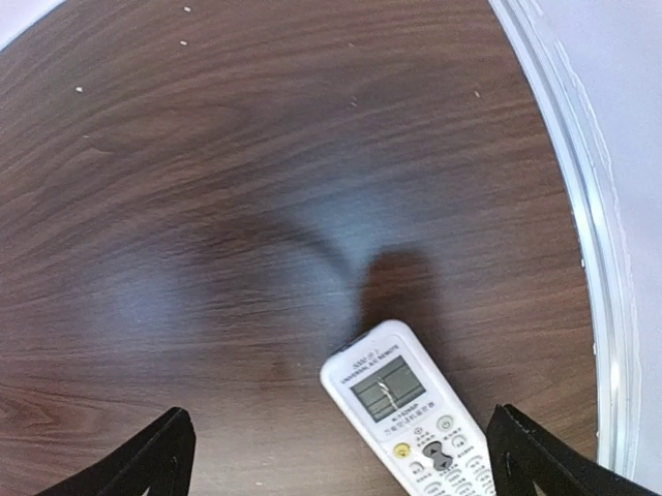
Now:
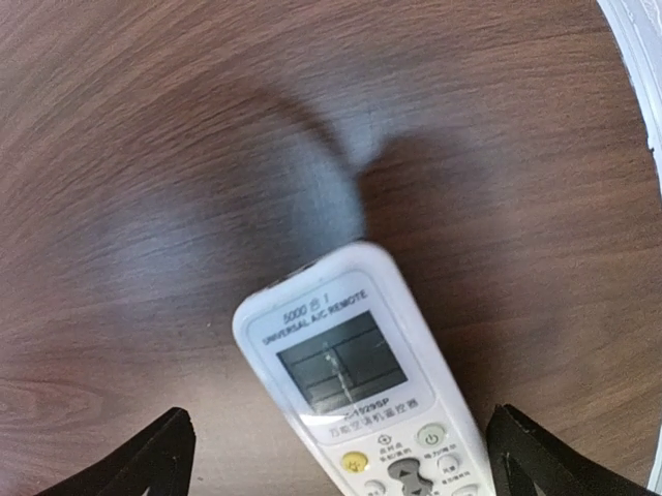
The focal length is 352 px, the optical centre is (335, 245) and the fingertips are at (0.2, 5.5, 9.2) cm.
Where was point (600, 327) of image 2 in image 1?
[546, 375]
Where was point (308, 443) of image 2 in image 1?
[371, 443]
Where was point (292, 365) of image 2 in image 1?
[359, 393]
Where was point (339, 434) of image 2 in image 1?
[391, 432]
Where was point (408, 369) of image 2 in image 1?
[425, 384]
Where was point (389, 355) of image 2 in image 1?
[414, 378]
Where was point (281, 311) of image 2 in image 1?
[351, 362]
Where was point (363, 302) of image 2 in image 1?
[397, 351]
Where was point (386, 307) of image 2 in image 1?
[410, 352]
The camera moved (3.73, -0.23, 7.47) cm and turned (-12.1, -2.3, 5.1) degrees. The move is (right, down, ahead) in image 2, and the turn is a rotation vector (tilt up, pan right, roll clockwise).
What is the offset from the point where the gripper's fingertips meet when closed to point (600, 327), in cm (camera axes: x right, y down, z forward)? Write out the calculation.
In image 1: (546, 375)
Lens distortion: too large to triangulate
Estimated depth ≈ 10.0 cm
Right of the camera ≈ 9.6 cm
Down from the camera ≈ 2.9 cm
From the fingertips = (right, down, depth) − fingertips = (9.6, 2.9, 10.0) − (0.2, 5.5, 9.2) = (9.4, -2.6, 0.8) cm
Between the fingers? no
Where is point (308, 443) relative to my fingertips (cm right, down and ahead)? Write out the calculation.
In image 1: (371, 443)
Lens distortion: too large to triangulate
Estimated depth ≈ 9.5 cm
Right of the camera ≈ -0.8 cm
Down from the camera ≈ 6.0 cm
From the fingertips = (right, down, depth) − fingertips = (-0.8, 6.0, 9.5) − (0.2, 5.5, 9.2) = (-1.0, 0.5, 0.3) cm
Between the fingers? yes
